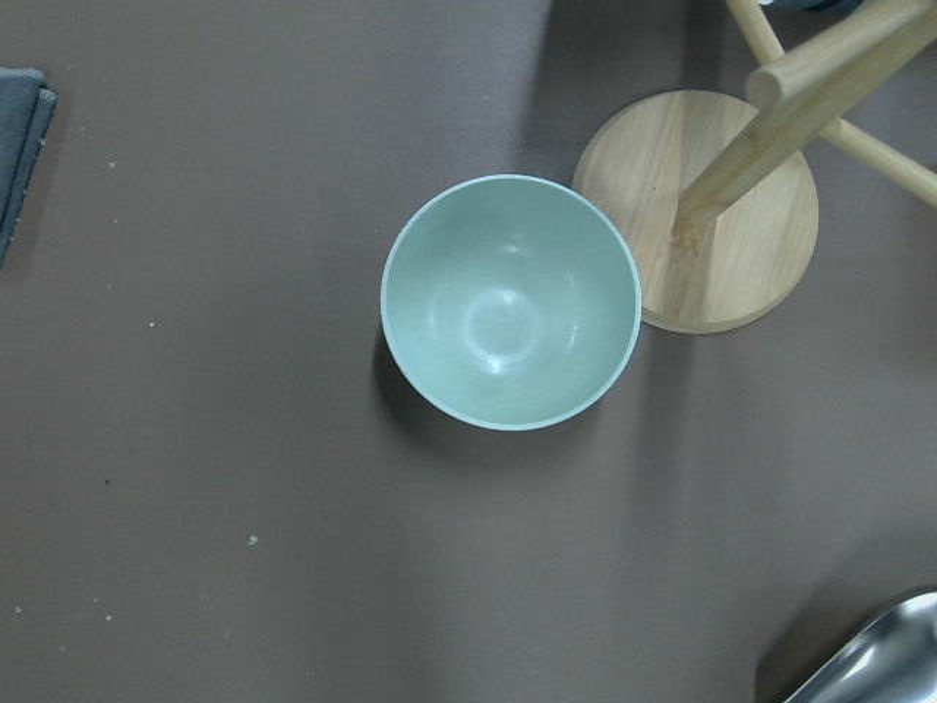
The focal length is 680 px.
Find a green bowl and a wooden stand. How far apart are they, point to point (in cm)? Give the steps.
Green bowl: at (513, 289), depth: about 39.5 cm
Wooden stand: at (684, 216), depth: about 39.5 cm
Difference across the image: about 10.9 cm
Depth difference = 39.5 - 39.5 = 0.0 cm
Distance = sqrt(difference across the image^2 + depth difference^2) = sqrt(10.9^2 + 0.0^2) = 10.9 cm
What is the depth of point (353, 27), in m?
0.426
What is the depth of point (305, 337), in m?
0.398
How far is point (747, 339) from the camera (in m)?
0.407
